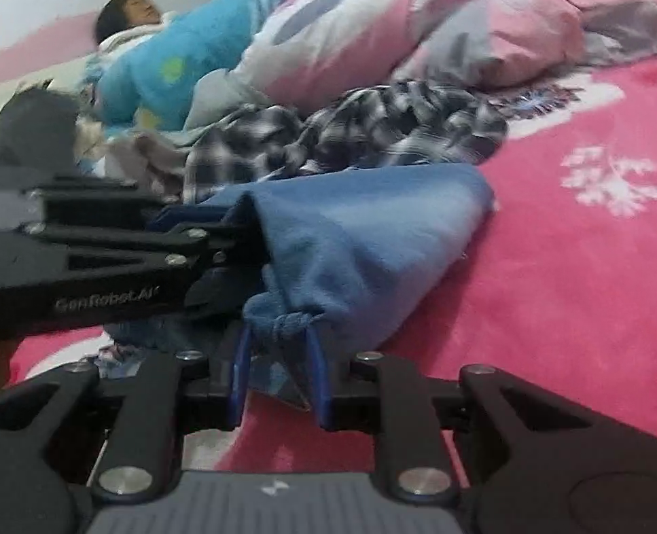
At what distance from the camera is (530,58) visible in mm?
606

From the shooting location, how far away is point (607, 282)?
0.728ft

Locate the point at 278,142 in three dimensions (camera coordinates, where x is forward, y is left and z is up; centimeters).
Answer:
(74.7, 7.5, 18.8)

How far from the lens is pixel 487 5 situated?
636 millimetres

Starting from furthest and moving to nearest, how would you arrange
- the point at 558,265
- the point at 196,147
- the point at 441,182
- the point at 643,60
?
the point at 196,147 → the point at 643,60 → the point at 441,182 → the point at 558,265

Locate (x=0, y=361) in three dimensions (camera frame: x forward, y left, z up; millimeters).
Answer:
(168, 128, -41)

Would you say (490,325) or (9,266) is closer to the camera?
(9,266)

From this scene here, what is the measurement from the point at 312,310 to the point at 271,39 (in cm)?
71.2

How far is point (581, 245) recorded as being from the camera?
25.9 cm

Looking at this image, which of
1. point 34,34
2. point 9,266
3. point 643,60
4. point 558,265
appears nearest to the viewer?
point 9,266

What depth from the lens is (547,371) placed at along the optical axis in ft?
0.628

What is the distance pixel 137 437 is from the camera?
0.218 ft

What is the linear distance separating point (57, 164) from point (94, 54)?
1042 mm

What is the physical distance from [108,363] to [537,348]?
11.38 inches

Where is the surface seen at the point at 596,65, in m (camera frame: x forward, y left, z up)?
(0.602, -0.386, 0.268)

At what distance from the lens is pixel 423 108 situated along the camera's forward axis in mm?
582

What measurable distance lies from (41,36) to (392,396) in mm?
1763

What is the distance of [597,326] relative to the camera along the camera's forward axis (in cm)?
19.9

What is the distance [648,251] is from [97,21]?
1785 mm

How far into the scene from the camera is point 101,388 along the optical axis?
0.083 m

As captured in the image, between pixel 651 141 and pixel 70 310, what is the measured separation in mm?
415

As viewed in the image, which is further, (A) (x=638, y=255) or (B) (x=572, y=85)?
(B) (x=572, y=85)

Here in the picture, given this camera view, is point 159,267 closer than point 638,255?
Yes
